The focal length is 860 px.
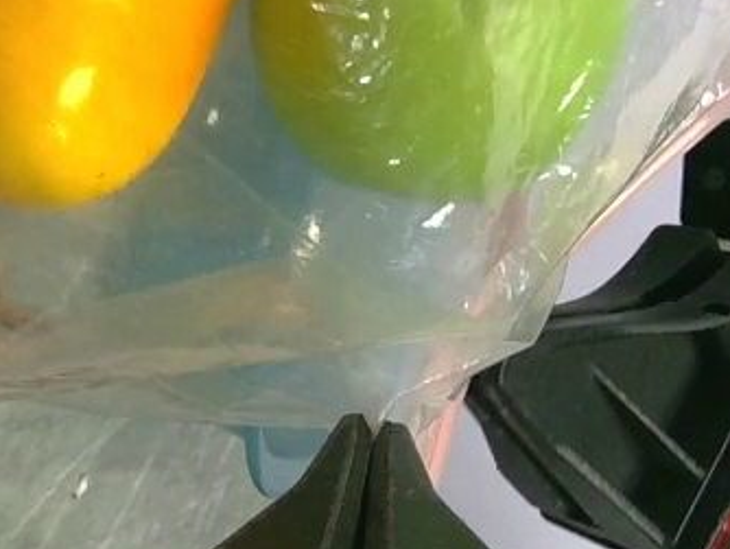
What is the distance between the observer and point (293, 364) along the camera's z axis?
15.7 centimetres

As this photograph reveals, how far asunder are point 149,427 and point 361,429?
273 millimetres

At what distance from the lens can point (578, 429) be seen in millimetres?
200

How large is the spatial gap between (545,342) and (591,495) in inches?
1.71

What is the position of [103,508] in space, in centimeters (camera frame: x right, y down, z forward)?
(-11.2, 10.0, 36.6)

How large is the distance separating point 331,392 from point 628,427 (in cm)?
9.4

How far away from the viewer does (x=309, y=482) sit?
0.109m

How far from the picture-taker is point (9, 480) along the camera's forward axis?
11.58 inches

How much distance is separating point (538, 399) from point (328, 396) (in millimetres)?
58

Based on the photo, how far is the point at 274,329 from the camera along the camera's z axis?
157mm

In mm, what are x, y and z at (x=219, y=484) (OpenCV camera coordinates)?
(-85, 123, 497)

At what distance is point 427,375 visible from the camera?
16.0cm

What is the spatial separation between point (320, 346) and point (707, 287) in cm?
13.1

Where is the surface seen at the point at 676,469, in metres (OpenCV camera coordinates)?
(0.082, 0.051, 0.217)

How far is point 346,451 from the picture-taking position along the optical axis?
12.3 cm

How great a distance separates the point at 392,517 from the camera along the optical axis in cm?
9.6

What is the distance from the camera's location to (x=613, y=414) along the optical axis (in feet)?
0.686
